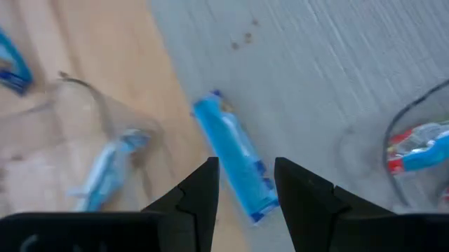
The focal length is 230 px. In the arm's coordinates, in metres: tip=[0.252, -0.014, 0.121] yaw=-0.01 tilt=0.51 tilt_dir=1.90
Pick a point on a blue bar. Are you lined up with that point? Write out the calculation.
Blue bar: pixel (235, 151)
Going straight down, the gripper lands at: (257, 159)
Offset right in the picture ≈ -0.022 m
Offset up in the picture ≈ 0.008 m
Picture right, in the arm's axes = (cos(yaw), sin(yaw)) = (cos(-0.01), sin(-0.01)) = (1.000, -0.010)
Picture up, in the arm's axes = (-sin(yaw), cos(yaw)) = (0.010, 1.000)
Move = offset right × picture right + offset up × picture up = -0.022 × (1.000, -0.010) + 0.008 × (0.010, 1.000) = (-0.022, 0.008) m
New position = tip + move = (0.252, -0.014) + (-0.022, 0.008) = (0.230, -0.006) m
Length of the move = √((-0.022)² + 0.008²) = 0.023 m
Lined up (within 0.02 m)? 0.023 ≥ 0.02, so no
